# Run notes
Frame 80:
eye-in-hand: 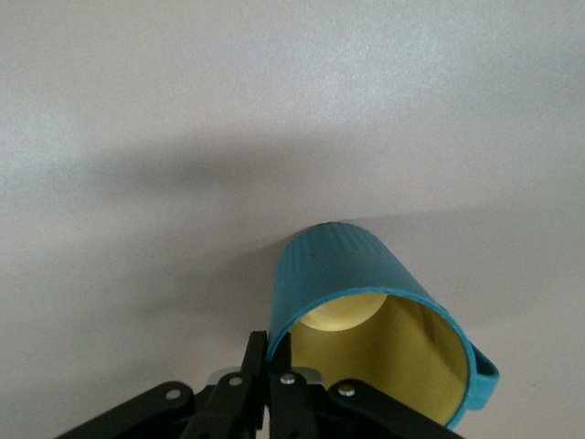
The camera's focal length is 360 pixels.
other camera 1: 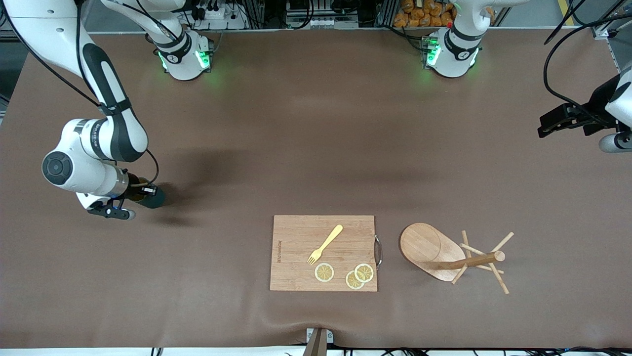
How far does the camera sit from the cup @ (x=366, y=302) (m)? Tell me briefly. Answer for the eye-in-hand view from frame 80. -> About 0.215 m.
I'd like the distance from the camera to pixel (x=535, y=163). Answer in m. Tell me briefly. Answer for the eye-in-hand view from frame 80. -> It's about 0.198 m away.
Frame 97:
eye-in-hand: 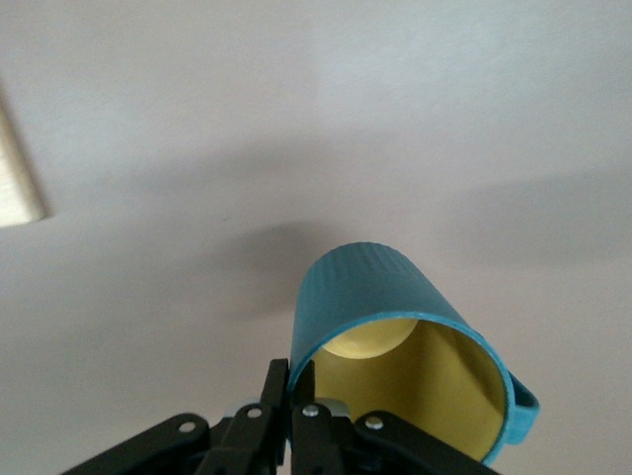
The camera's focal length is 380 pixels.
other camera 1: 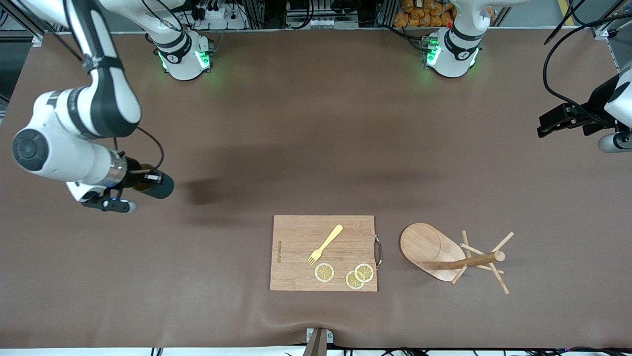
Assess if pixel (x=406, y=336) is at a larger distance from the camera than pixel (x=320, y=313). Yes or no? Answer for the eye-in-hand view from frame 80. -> no
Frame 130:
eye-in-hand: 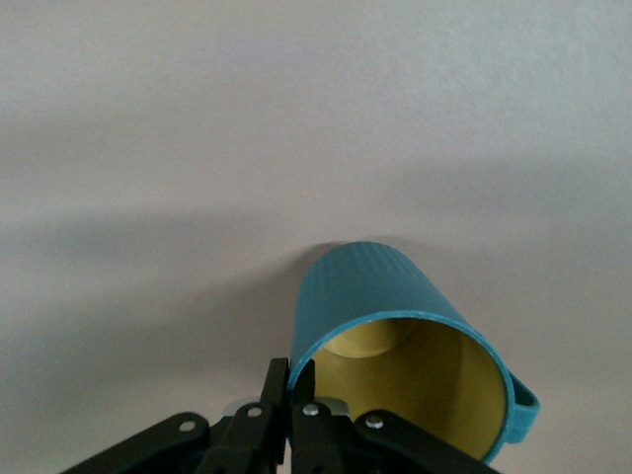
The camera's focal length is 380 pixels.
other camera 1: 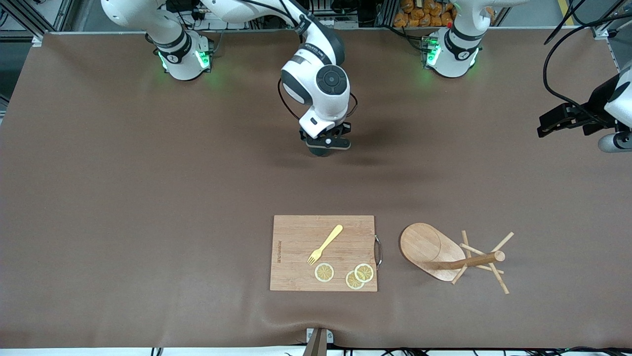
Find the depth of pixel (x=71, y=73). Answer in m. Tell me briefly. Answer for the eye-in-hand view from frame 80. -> 0.188 m from the camera.
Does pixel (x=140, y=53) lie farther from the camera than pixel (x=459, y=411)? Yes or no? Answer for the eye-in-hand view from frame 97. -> yes
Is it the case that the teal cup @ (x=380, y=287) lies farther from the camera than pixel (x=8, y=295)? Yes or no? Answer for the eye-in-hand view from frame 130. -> no
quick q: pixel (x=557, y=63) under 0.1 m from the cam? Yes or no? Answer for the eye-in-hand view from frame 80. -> no
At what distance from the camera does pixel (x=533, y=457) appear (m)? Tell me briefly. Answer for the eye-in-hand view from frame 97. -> Approximately 0.433 m.
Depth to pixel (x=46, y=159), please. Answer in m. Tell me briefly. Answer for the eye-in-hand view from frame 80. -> Roughly 0.201 m from the viewpoint.
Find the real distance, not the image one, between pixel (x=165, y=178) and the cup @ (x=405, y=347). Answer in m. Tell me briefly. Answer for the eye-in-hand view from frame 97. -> Close to 0.270 m.
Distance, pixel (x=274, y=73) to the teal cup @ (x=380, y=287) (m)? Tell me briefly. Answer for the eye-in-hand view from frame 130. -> It's about 0.144 m.
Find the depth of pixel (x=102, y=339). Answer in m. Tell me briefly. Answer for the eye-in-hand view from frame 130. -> I'd estimate 0.260 m.
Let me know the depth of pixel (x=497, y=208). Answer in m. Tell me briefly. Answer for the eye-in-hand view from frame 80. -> It's 0.205 m away.
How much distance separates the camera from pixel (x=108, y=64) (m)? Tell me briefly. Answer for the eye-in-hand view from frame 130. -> Its depth is about 0.218 m.
